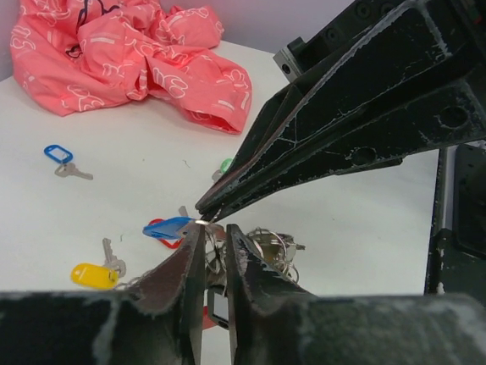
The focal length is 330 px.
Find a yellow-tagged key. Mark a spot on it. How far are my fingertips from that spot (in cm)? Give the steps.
Where the fingertips would meet: at (214, 231), depth: about 14.9 cm
Yellow-tagged key: at (90, 275), depth: about 32.7 cm
Forward = object depth - fingertip depth = 32.7 - 14.9 = 17.8 cm
Right of the fingertips: about -12.7 cm
Down from the fingertips: about 6.8 cm
Total distance = sqrt(forward^2 + right^2 + down^2) = sqrt(17.8^2 + (-12.7)^2 + 6.8^2) = 22.9 cm
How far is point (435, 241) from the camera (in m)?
0.373
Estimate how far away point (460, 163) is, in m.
0.443
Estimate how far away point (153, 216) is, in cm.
38.4
